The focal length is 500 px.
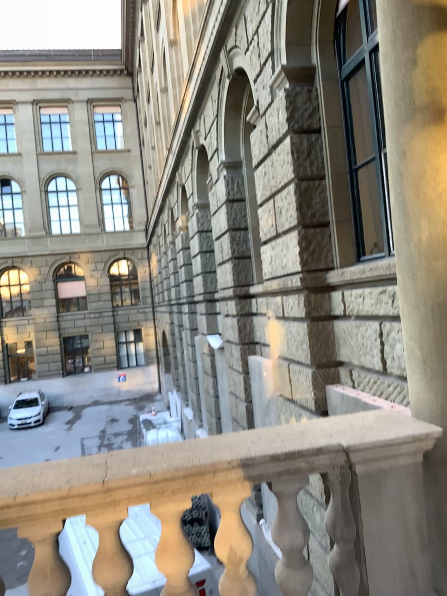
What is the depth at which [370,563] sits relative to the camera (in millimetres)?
1885

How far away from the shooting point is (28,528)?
1703 millimetres

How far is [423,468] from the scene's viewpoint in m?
2.04

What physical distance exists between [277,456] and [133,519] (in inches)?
22.3

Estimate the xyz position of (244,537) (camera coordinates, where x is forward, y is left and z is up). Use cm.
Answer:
(186, -8, -92)

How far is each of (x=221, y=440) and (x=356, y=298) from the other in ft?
9.72

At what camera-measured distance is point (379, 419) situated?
2.00m

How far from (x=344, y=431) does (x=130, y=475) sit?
2.68ft

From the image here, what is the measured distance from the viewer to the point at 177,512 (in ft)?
5.97

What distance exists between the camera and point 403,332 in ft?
6.95

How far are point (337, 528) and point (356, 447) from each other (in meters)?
0.37

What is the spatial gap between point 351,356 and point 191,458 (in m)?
3.16

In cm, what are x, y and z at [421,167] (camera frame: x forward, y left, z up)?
(197, -79, 49)

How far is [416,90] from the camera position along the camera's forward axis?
1.99 m

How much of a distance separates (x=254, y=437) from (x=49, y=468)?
749mm

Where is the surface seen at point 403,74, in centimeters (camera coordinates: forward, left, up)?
(204, -74, 89)

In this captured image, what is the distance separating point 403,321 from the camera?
2.11 m

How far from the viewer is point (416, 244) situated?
2.00 meters
